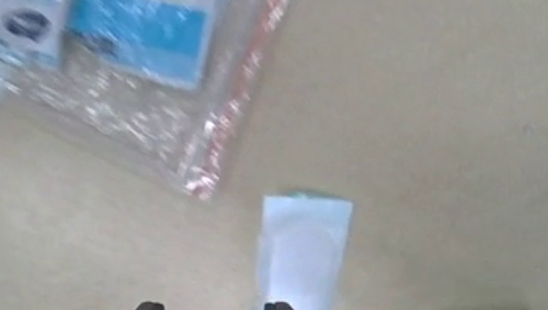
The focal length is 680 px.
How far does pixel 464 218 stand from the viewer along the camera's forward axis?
0.788 feet

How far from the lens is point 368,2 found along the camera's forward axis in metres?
0.234

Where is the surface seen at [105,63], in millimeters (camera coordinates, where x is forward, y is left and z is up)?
(237, 58, 31)

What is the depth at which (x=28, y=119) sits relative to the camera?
0.802ft

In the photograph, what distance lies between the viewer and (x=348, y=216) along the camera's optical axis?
0.794ft

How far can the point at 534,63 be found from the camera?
9.18 inches

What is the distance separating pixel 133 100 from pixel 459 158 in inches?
4.48

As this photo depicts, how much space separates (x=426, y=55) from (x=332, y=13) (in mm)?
34

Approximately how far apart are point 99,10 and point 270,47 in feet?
0.190

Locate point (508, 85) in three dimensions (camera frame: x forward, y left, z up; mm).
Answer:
(234, -76, 22)

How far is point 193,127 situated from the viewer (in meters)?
0.241

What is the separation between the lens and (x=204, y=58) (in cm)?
23.5

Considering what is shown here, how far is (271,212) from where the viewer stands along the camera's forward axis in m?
0.243

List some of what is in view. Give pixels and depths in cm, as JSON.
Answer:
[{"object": "white strip", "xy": [299, 259], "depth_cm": 24.5}]

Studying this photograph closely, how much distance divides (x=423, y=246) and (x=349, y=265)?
1.04 inches
